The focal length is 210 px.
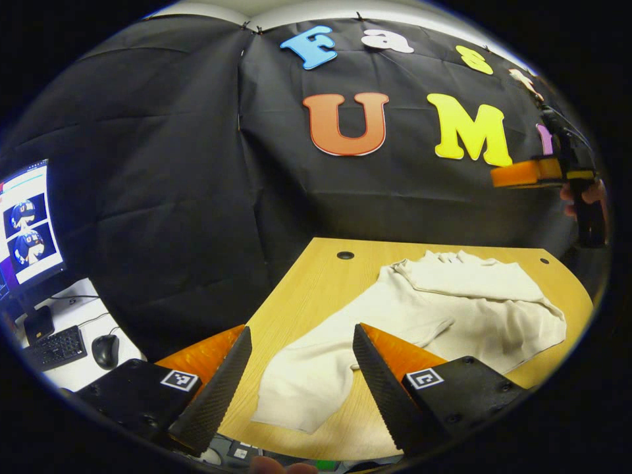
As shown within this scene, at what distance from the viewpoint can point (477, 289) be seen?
0.363 metres

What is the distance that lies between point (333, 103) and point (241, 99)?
371mm

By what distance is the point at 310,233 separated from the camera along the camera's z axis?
84.6 cm

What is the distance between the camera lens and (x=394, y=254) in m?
0.637

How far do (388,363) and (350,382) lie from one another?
181 millimetres

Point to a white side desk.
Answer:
(83,368)

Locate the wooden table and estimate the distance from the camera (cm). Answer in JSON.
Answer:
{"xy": [307, 289], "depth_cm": 45.4}

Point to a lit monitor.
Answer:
(25, 224)

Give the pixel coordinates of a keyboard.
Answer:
(58, 347)

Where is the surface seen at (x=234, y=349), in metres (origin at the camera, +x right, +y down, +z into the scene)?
(-0.046, 0.074, 0.098)

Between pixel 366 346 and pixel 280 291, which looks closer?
pixel 366 346

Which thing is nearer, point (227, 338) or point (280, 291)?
point (227, 338)

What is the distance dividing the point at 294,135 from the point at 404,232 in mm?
582

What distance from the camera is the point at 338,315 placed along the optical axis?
13.70 inches

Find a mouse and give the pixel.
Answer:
(105, 350)

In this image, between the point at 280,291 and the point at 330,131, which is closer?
the point at 280,291

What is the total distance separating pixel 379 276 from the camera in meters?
0.460

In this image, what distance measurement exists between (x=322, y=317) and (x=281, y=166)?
0.625 meters

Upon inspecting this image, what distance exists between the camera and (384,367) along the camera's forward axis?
0.269 ft

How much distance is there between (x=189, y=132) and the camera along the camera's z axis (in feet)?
1.742

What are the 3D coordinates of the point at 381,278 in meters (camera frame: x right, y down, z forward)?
(0.148, 0.106, 0.449)

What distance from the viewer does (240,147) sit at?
70.1 centimetres

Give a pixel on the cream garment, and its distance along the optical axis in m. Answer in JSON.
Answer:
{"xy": [445, 309], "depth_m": 0.314}
